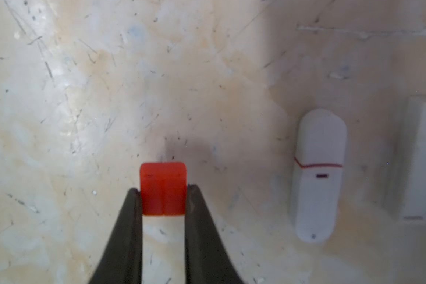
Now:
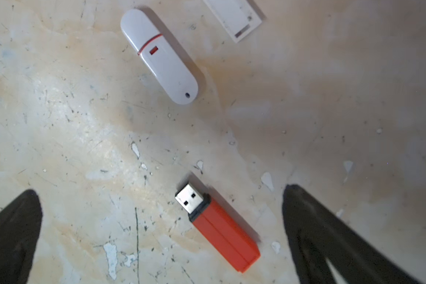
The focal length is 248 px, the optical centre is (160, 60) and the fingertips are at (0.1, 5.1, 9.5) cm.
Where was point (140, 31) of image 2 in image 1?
[327, 148]
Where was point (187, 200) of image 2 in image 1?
out of view
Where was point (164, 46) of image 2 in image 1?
[336, 180]
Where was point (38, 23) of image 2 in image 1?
[206, 28]
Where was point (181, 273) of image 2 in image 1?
out of view
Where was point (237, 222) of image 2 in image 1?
out of view
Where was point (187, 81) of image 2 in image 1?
[325, 225]
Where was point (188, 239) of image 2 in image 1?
out of view
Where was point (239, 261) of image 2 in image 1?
out of view
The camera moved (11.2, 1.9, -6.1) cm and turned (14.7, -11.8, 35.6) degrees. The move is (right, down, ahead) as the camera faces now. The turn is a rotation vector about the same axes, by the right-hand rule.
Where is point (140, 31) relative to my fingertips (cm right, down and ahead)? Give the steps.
Same point in image 1: (327, 148)
Lens distortion: small
Corrected for the turn = (327, 148) rotated by (-14.7, 11.8, -35.6) degrees = (482, 76)
Disparity in x = 482 - 140 = 342 px
Pixels from centre = 482 - 160 = 322 px
Depth = (focal length × move right - pixels from centre × move ahead) / disparity = (248 × 11.2 - 322 × (-6.1)) / 342 = (2777.6 - (-1964.2)) / 342 = 4741.8 / 342 = 13.9 cm
Right of the camera = (x - centre x) × depth / focal length = (140 - 160) × 13.9 / 248 = -1.1 cm
Down from the camera = (y - centre y) × depth / focal length = (31 - 60) × 13.9 / 248 = -1.6 cm
From the fingertips = (right, down, depth) - fingertips = (-1.1, -1.6, 13.9) - (0.1, 5.1, 9.5) = (-1.2, -6.7, 4.4) cm
Between the fingers? no
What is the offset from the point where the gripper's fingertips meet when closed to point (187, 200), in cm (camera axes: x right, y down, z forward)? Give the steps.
Same point in image 1: out of view, so can't triangulate
Depth by eye ≈ 14.1 cm
Right of the camera ≈ 1.5 cm
Down from the camera ≈ 7.5 cm
From the fingertips = (right, down, depth) - fingertips = (1.5, 7.5, 14.1) - (0.1, 5.1, 9.5) = (1.4, 2.4, 4.6) cm
Between the fingers? no
